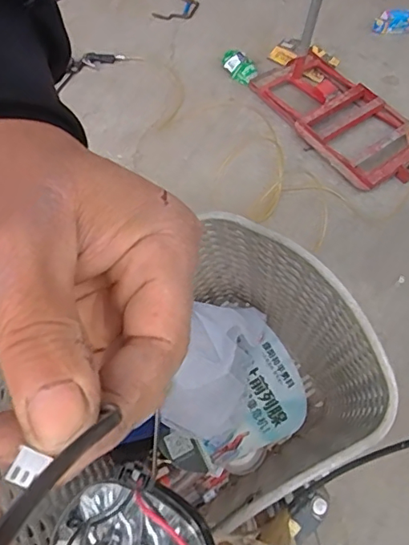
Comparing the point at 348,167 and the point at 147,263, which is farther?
the point at 348,167

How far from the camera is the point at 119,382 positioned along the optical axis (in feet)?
0.498

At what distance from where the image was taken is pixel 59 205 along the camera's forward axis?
0.527ft

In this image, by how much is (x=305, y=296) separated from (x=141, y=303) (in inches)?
18.16

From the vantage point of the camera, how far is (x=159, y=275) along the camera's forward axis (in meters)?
0.162

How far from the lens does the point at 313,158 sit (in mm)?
1554

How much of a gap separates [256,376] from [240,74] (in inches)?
53.12

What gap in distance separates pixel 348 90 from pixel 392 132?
0.233 m

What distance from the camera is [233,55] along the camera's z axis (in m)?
1.678

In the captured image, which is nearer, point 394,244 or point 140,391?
point 140,391

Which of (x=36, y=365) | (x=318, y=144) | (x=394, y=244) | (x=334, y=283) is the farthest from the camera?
(x=318, y=144)

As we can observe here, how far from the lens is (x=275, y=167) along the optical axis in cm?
143.6

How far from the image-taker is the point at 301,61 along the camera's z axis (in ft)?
5.298

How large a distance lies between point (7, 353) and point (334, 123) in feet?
5.179

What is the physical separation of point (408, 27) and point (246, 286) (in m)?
1.647

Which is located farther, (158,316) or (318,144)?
(318,144)

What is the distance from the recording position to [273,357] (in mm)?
637

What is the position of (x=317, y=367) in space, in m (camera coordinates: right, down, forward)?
(0.138, 0.115, 0.620)

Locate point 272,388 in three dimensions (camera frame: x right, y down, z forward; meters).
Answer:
(0.083, 0.139, 0.622)

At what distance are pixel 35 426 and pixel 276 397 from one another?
19.94 inches

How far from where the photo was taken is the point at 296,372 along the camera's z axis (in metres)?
0.623

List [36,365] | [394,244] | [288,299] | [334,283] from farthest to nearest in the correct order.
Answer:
[394,244] → [288,299] → [334,283] → [36,365]

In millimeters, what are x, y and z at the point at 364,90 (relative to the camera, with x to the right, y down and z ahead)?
(536, -610, 1596)
